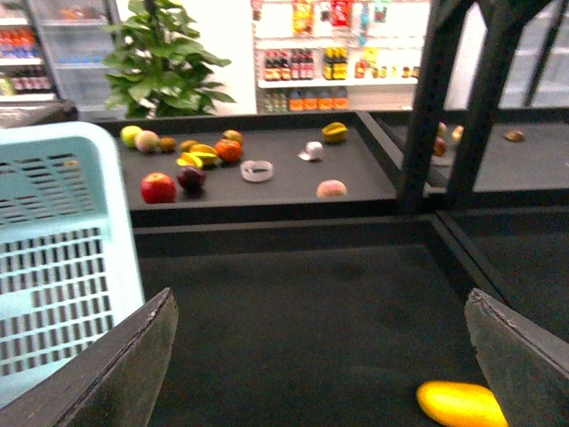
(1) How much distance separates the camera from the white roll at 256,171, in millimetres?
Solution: I'd estimate 1148 millimetres.
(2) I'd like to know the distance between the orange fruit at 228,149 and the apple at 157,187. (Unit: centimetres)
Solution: That's roughly 31.6 centimetres.
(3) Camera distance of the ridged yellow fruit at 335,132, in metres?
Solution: Around 1.335 metres.
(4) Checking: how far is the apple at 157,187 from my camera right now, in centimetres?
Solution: Its depth is about 98.3 centimetres.
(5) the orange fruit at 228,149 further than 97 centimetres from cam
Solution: Yep.
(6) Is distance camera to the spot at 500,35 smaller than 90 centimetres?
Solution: Yep.
